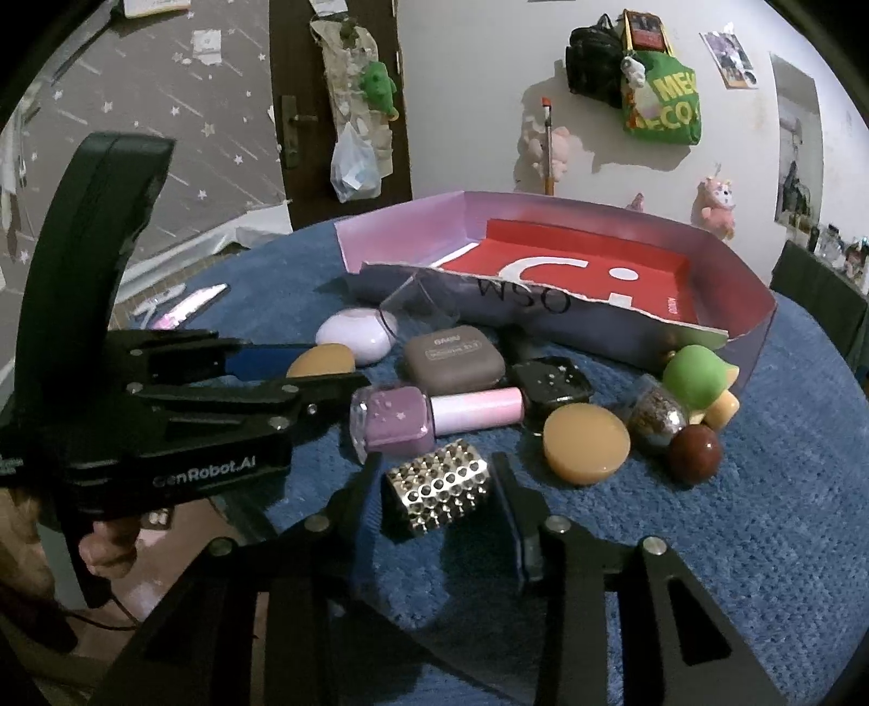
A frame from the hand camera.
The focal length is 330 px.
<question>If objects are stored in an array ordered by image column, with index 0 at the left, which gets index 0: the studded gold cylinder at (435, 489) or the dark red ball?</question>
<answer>The studded gold cylinder.</answer>
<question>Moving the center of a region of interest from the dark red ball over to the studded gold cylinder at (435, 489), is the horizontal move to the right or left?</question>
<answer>Left.</answer>
